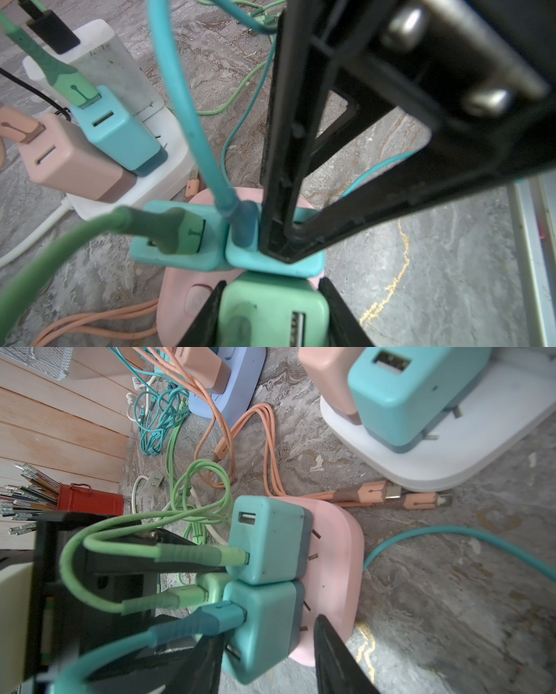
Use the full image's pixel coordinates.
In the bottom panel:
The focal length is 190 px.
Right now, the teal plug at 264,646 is 0.8 cm from the gripper tips.
